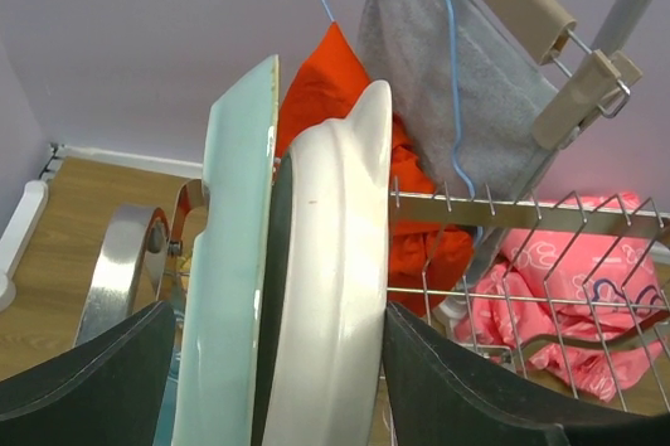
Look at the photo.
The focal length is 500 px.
the orange-red cloth at <333, 80> approach depth from the jaw tips = 32 cm
the orange-red cloth at <333, 80> lateral side vs the fingertips = Right
TCP advance needed to reach the white plate at <335, 168> = 4 cm
side shift to align with the white plate at <335, 168> = Right by 2 cm
camera range to the grey cloth at <406, 20> = 39 cm
